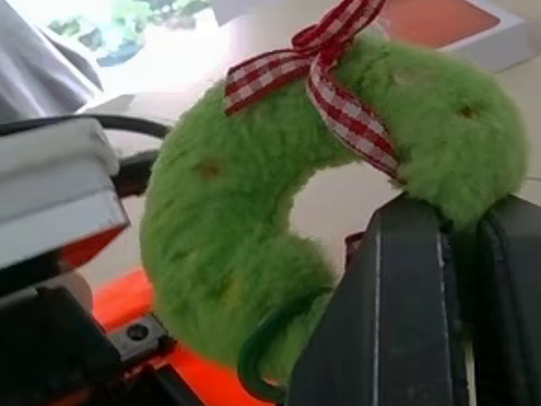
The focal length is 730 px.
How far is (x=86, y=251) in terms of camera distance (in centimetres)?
18.6

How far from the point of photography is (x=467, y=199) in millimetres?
86

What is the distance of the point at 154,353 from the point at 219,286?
108mm

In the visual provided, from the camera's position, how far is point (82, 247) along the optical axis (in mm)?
182

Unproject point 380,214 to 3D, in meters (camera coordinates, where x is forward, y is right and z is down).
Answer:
(0.089, 0.014, 0.001)

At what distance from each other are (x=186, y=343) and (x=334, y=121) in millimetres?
43

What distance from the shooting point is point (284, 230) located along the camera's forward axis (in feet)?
0.390

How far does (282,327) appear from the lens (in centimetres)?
10.8

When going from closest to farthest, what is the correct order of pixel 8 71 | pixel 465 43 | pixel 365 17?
pixel 365 17, pixel 465 43, pixel 8 71

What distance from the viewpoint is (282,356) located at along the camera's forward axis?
0.106 meters

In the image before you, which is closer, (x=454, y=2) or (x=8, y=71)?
(x=454, y=2)

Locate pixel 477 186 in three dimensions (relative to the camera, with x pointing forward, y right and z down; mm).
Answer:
(86, 25, -2)

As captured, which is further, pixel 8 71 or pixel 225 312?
pixel 8 71

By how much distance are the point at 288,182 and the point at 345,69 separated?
0.024 meters

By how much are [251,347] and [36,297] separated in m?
0.110

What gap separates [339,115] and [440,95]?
0.014 m

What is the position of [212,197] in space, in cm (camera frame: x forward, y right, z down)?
(11.7, -0.9, -0.1)

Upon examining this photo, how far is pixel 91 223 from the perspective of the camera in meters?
0.175

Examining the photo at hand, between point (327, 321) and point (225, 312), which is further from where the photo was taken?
point (225, 312)

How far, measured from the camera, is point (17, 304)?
19.9cm

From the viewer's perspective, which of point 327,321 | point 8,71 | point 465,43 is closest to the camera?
point 327,321

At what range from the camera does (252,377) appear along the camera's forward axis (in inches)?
4.31
